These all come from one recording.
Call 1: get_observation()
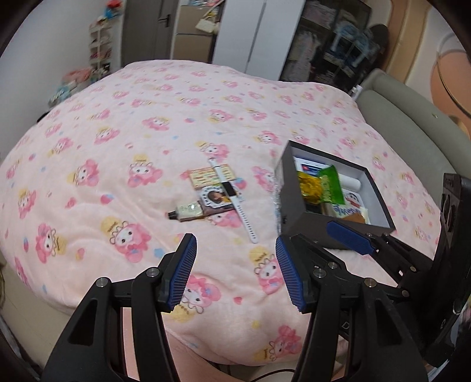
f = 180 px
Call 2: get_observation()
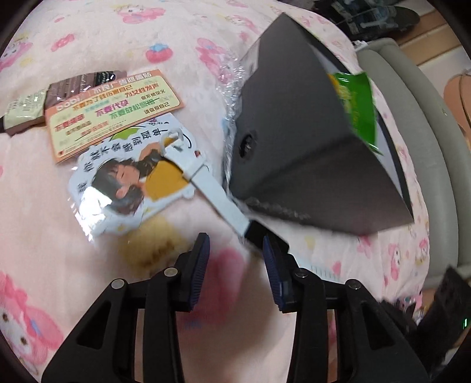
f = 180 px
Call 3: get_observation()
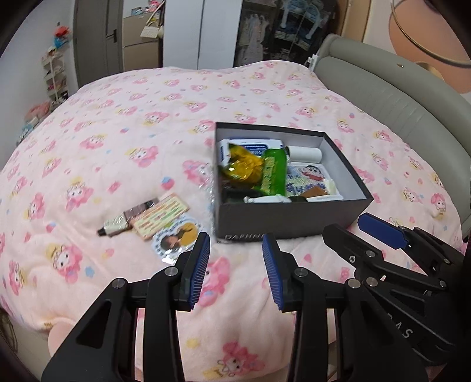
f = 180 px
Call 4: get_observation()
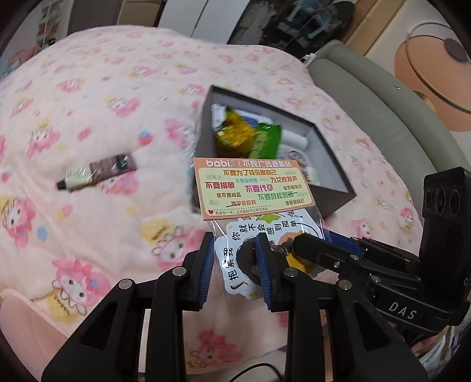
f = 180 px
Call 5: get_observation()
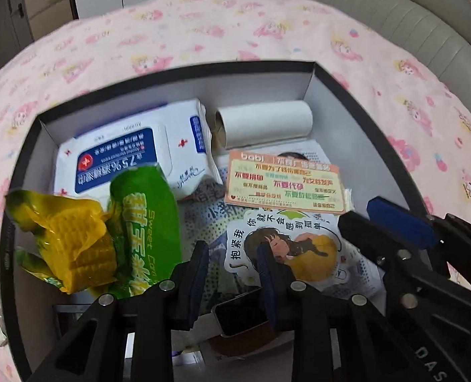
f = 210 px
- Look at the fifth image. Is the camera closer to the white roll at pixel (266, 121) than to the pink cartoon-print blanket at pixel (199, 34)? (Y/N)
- Y
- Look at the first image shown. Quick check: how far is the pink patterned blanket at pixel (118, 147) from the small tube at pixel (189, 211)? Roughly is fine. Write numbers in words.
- twenty-seven centimetres
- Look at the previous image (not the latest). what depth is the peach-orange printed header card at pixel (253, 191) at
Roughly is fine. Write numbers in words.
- fourteen centimetres
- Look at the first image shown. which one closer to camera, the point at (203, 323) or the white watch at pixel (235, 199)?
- the point at (203, 323)
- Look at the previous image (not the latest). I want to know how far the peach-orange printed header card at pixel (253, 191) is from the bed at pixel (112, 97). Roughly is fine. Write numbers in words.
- forty-one centimetres
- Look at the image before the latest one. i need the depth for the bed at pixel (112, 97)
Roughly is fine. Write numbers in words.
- thirty-one centimetres
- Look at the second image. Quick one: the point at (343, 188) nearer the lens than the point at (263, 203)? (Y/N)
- Y
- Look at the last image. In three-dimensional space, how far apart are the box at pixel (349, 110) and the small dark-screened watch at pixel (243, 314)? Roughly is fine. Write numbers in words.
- nineteen centimetres
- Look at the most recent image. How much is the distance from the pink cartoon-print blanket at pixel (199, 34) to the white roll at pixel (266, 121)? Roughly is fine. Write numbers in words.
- thirty-seven centimetres
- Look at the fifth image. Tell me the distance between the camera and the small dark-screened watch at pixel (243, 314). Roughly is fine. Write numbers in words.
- eleven centimetres
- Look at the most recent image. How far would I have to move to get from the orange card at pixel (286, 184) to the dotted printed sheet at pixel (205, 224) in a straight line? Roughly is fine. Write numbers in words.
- eight centimetres
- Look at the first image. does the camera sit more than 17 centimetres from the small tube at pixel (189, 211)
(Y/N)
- Y
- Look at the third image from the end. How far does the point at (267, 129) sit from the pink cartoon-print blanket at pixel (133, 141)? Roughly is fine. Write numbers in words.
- thirty-eight centimetres
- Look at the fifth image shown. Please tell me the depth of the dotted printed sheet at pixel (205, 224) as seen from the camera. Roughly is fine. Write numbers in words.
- sixteen centimetres
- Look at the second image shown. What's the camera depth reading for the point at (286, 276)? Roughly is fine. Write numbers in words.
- eight centimetres
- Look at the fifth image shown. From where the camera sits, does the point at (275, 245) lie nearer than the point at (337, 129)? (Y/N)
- Y
